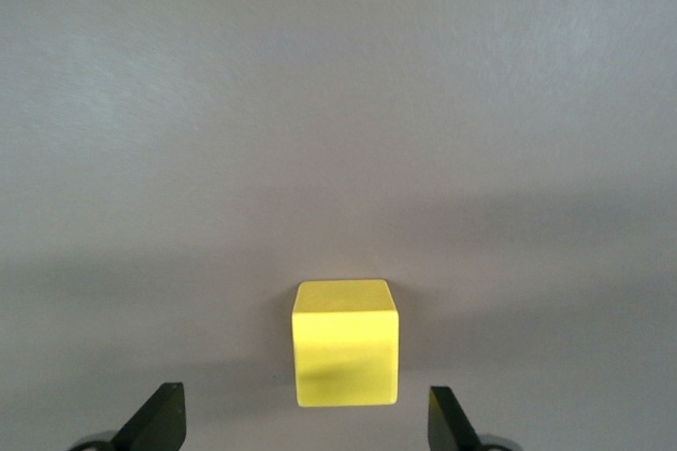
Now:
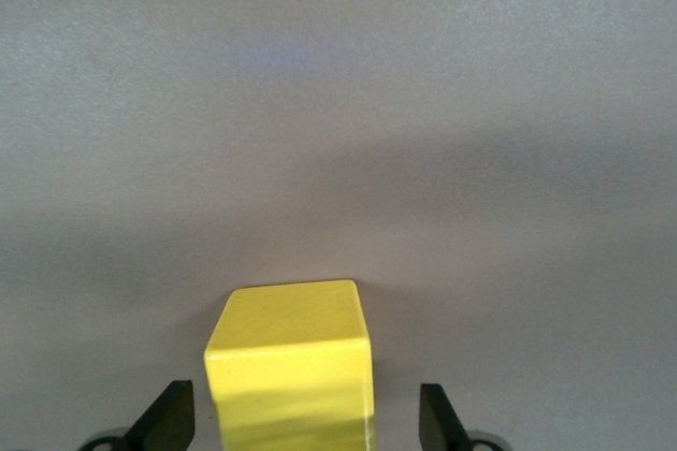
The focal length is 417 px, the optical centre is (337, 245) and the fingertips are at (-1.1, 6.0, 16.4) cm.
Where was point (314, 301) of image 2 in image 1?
[359, 290]
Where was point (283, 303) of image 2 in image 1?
[338, 291]
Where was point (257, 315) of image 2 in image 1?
[321, 296]
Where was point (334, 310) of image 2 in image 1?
[374, 296]
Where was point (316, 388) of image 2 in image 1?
[361, 342]
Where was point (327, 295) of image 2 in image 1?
[368, 287]
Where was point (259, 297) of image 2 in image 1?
[321, 287]
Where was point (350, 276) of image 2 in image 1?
[383, 277]
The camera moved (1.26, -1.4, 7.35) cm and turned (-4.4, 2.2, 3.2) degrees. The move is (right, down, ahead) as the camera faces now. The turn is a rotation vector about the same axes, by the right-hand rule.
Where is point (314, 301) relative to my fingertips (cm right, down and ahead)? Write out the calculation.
Same point in image 1: (359, 290)
Lens distortion: small
Corrected for the turn = (359, 290) rotated by (4.4, -2.2, -3.2) degrees = (344, 257)
Disparity in y = 257 - 301 = -44 px
Pixels from centre = 257 - 245 = 12 px
Depth = (focal length * move down - pixels from centre * move ahead) / disparity = (417 * (-1.4) - 12 * 7.35) / (-44) = (-583.8 - 88.2) / (-44) = -672 / (-44) = 15.3 cm
Right of the camera = (x - centre x) * depth / focal length = (314 - 337) * 15.3 / 417 = -0.8 cm
Down from the camera = (y - centre y) * depth / focal length = (301 - 245) * 15.3 / 417 = 2.1 cm
From the fingertips = (right, down, depth) - fingertips = (-0.8, 2.1, 15.3) - (-1.1, 6.0, 16.4) = (0.3, -3.9, -1.1) cm
Would closing now pinch that exact spot? no
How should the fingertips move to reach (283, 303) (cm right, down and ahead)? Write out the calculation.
Same point in image 1: (338, 291)
Lens distortion: small
Corrected for the turn = (338, 291) rotated by (4.4, -2.2, -3.2) degrees = (324, 259)
Disparity in y = 259 - 303 = -44 px
Pixels from centre = 259 - 245 = 14 px
Depth = (focal length * move down - pixels from centre * move ahead) / disparity = (417 * (-1.4) - 14 * 7.35) / (-44) = (-583.8 - 102.9) / (-44) = -686.7 / (-44) = 15.6 cm
Right of the camera = (x - centre x) * depth / focal length = (283 - 337) * 15.6 / 417 = -2.0 cm
Down from the camera = (y - centre y) * depth / focal length = (303 - 245) * 15.6 / 417 = 2.2 cm
From the fingertips = (right, down, depth) - fingertips = (-2.0, 2.2, 15.6) - (-1.1, 6.0, 16.4) = (-0.9, -3.8, -0.8) cm
Would closing now pinch that exact spot? no
